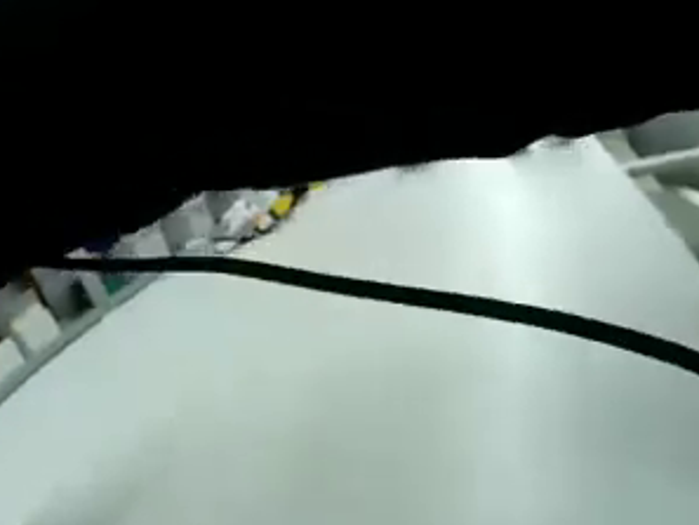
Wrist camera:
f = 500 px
* **estimated 3D distance, the spot at pixel [638, 481] to the white table at [438, 450]:** 7.6 cm
* **the white table at [438, 450] range from camera:** 17.1 cm
* **the spot at pixel [518, 300] vs the spot at pixel [45, 420] closest:** the spot at pixel [518, 300]
* **the spot at pixel [349, 238] distance from lens:** 61.8 cm
* **closer one (the spot at pixel [403, 201], the spot at pixel [638, 481]):** the spot at pixel [638, 481]
* **farther from viewpoint the spot at pixel [151, 443] vs the spot at pixel [601, 316]:** the spot at pixel [151, 443]
* **the spot at pixel [349, 238] / the spot at pixel [518, 300] distance:** 37.2 cm
